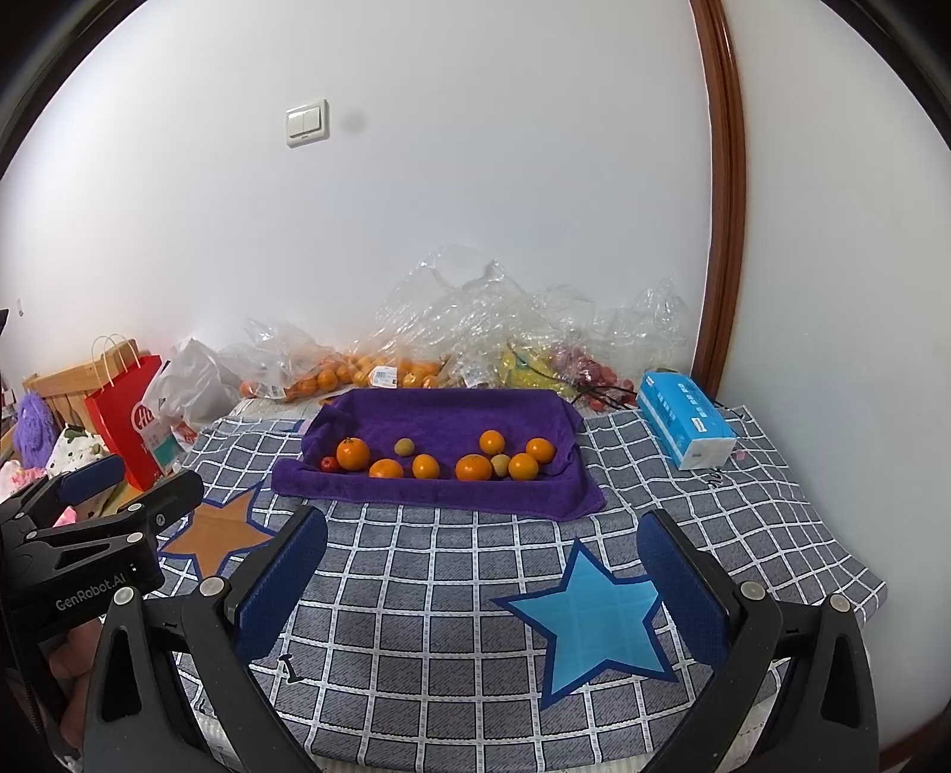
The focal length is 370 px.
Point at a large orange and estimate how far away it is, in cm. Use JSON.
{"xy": [474, 465], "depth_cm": 41.7}
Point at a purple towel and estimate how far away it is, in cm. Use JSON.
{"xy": [444, 422], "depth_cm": 54.3}
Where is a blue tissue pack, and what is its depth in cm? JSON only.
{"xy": [691, 430], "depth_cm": 40.5}
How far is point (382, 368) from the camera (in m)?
0.629
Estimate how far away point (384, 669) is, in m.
0.236
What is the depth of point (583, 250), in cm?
61.0
